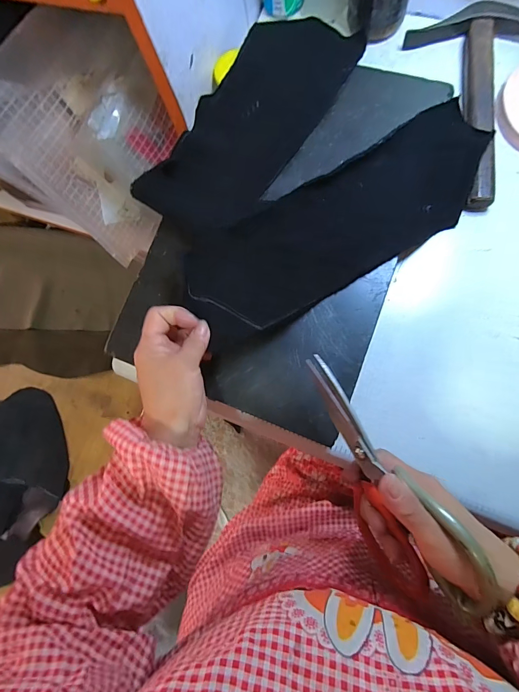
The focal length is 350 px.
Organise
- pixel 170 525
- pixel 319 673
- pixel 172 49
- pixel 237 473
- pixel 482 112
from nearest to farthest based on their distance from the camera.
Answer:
1. pixel 319 673
2. pixel 170 525
3. pixel 172 49
4. pixel 482 112
5. pixel 237 473

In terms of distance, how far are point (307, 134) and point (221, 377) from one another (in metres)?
0.278

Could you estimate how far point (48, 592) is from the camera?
24.4 cm

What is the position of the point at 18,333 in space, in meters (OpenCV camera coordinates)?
(-0.465, -0.024, 0.668)

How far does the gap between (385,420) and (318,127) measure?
0.320 m

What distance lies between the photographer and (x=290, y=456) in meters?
0.462

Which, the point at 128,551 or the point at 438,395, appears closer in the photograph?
the point at 128,551

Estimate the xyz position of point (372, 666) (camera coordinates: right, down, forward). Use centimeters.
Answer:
(6.2, 17.6, 19.0)

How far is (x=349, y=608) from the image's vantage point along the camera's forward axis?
0.218 m

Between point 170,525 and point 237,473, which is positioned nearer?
point 170,525

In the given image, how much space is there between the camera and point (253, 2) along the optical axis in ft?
1.393

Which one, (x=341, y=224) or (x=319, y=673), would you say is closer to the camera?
(x=319, y=673)

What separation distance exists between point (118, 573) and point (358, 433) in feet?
0.688

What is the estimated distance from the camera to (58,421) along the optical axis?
0.628 meters

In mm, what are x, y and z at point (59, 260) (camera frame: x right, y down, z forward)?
(-393, -169, 681)

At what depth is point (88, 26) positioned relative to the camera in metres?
0.356

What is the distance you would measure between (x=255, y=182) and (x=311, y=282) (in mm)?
129

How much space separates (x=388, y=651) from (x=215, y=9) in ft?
1.855

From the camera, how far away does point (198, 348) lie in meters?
0.303

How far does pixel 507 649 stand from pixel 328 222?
35.4 cm

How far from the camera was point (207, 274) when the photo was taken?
34.6 centimetres

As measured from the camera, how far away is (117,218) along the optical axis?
44.8 centimetres

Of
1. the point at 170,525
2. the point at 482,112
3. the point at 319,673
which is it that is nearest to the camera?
the point at 319,673
